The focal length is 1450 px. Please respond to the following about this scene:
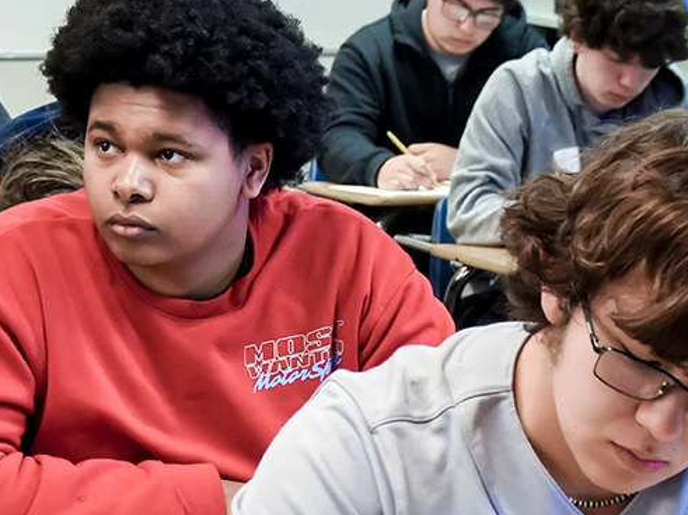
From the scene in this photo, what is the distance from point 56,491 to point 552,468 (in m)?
0.56

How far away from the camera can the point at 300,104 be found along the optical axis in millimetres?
1704

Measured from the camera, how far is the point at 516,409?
107cm

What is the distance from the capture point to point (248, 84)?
63.1 inches

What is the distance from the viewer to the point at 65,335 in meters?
1.51

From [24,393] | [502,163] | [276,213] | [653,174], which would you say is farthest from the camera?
[502,163]

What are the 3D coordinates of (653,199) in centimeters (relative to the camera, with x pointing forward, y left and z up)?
(95, -20, 4)

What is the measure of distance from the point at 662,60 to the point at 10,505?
2.28m

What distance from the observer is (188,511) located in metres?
1.44

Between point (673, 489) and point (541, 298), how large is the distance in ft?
0.58

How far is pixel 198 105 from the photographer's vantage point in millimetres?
1588

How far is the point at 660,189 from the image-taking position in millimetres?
947

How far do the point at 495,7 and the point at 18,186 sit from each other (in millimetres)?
2612

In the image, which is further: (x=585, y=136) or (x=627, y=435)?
(x=585, y=136)

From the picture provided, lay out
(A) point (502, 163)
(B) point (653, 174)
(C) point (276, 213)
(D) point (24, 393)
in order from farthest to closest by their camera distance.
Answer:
(A) point (502, 163), (C) point (276, 213), (D) point (24, 393), (B) point (653, 174)

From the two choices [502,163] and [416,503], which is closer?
[416,503]

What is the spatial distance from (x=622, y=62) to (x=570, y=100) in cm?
21

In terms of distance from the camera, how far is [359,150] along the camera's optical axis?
4.14m

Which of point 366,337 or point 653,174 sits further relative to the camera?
point 366,337

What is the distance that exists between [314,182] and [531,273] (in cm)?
310

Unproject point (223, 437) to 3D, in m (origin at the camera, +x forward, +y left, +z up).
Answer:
(1.59, 0.13, -0.20)

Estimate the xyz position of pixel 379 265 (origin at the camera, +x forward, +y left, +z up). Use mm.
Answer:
(1726, -42, -9)

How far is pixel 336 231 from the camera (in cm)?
173
